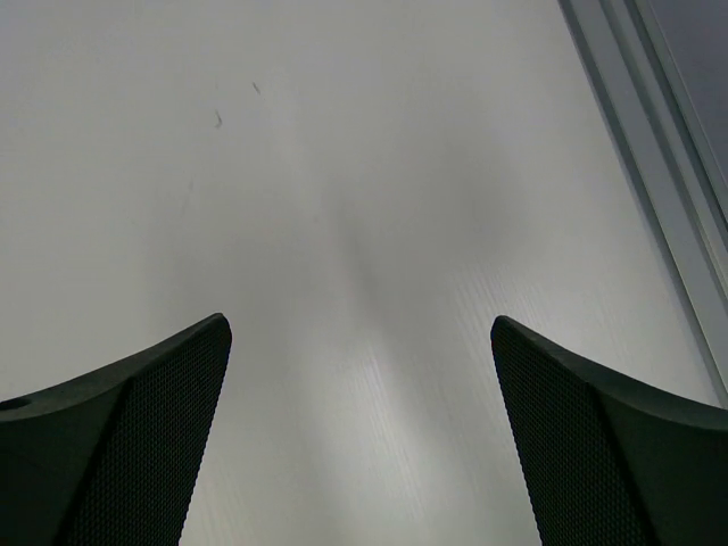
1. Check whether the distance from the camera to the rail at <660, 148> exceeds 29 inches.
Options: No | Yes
No
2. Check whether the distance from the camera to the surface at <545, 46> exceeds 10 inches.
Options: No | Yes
Yes
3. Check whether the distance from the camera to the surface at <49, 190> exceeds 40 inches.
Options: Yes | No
No
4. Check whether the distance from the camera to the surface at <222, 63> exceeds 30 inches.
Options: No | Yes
No
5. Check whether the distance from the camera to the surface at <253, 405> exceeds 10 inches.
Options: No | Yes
Yes
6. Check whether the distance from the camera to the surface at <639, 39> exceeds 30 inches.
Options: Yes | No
No
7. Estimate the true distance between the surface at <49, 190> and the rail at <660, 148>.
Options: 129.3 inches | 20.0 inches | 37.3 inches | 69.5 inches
20.0 inches
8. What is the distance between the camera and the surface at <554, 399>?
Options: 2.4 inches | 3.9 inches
3.9 inches
